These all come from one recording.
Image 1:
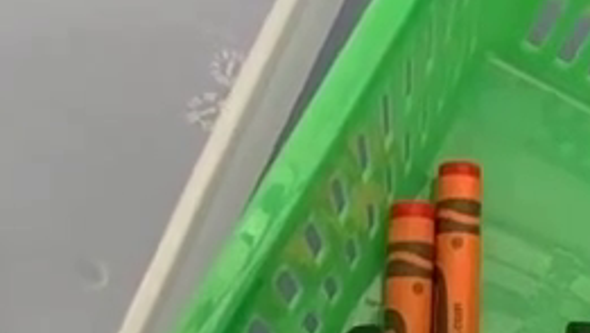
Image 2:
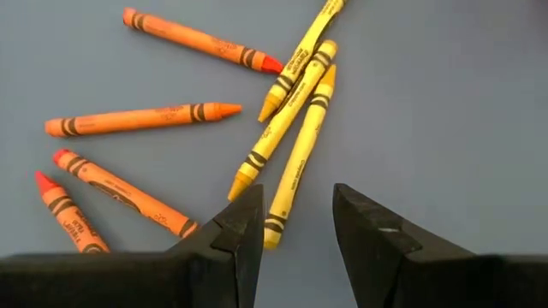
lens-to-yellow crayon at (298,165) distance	12.5 cm
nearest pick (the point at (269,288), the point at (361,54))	the point at (269,288)
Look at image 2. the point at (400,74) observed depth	14.0 cm
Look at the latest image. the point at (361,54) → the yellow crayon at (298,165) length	6.9 cm
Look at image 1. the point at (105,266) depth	13.7 cm
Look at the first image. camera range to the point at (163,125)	14.6 cm
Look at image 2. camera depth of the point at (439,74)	14.0 cm
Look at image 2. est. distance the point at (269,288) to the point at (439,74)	13.2 cm
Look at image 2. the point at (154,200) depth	12.2 cm
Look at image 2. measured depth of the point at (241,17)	14.9 cm
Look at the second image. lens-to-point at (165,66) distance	14.2 cm
